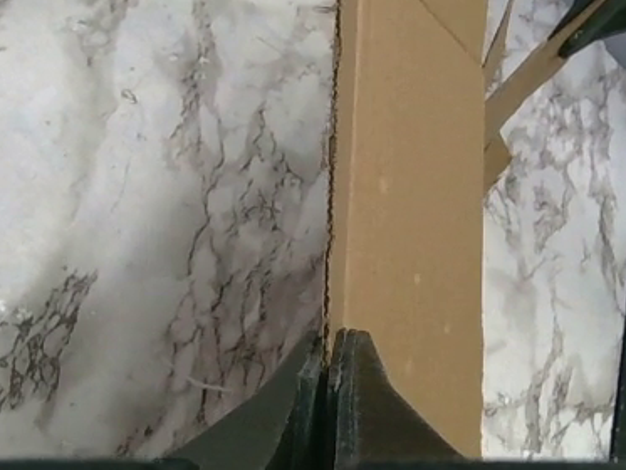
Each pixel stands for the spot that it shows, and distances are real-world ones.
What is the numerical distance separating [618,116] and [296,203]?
445mm

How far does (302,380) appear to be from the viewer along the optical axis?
0.354ft

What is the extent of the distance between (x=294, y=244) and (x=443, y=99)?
0.180 metres

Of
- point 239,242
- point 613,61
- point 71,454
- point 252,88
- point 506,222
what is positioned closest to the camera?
point 71,454

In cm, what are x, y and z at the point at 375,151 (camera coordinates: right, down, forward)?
(1.8, -2.3, 18.7)

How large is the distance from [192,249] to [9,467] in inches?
12.53

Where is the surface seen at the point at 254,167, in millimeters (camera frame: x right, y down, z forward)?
(-33, -39, 391)

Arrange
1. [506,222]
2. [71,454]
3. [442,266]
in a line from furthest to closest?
1. [506,222]
2. [71,454]
3. [442,266]

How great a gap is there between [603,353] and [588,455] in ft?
0.295

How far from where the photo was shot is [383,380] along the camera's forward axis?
108mm

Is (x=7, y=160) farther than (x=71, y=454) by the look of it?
Yes

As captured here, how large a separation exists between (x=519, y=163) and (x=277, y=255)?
264mm

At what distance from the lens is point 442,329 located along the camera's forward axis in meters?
0.204

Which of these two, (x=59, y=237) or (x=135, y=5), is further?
(x=135, y=5)

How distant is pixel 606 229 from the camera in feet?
1.912

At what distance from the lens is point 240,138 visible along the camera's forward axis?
39.3 centimetres

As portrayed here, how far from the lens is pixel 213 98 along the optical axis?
0.393 meters

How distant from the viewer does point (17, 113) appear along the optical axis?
327mm

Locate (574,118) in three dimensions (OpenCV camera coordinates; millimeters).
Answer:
(253, -113, 622)

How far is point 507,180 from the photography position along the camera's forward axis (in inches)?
20.65

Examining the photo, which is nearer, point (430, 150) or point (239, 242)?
point (430, 150)

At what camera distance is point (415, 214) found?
20.0 centimetres
